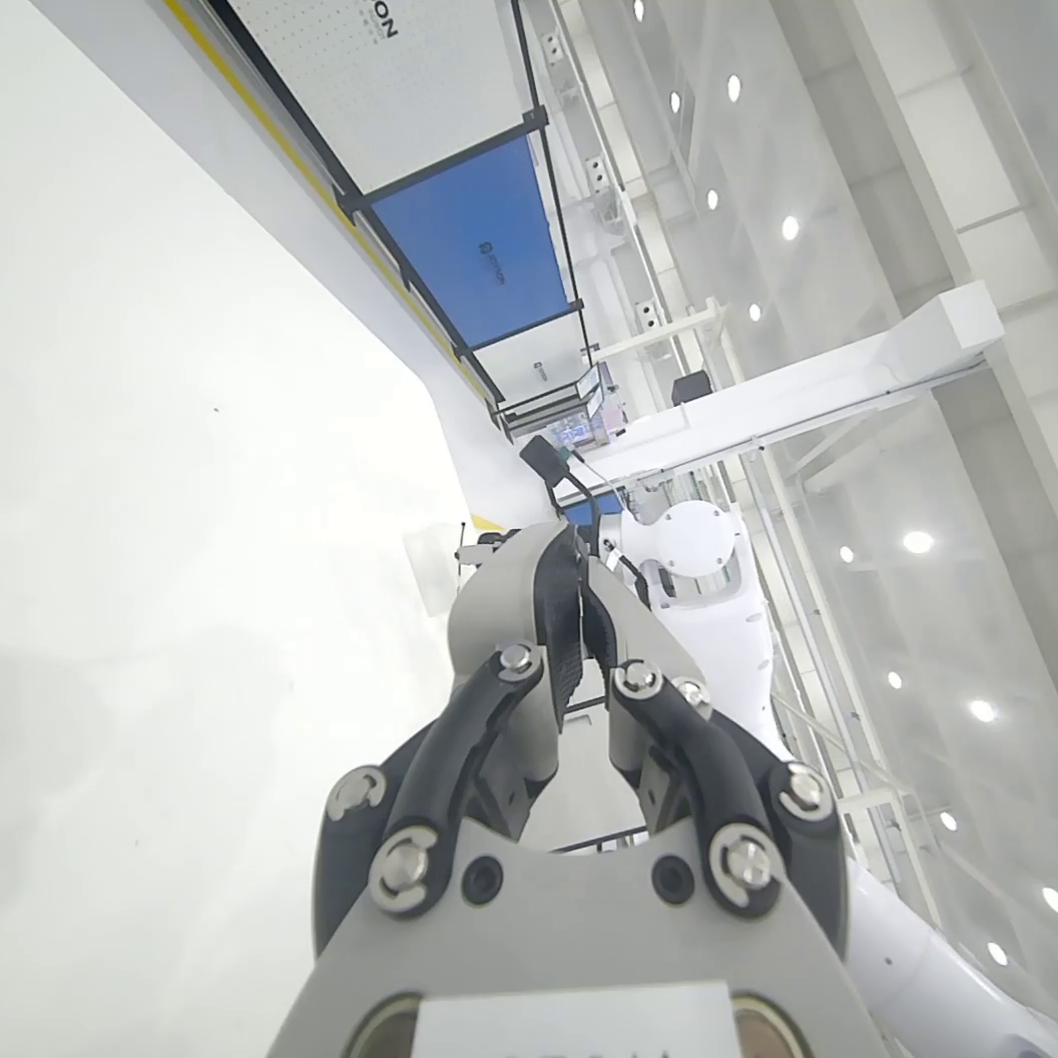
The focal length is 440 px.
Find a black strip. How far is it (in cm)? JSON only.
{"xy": [462, 155], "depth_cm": 185.2}
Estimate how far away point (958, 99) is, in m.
2.422
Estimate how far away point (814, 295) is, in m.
3.535
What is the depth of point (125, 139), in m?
0.262
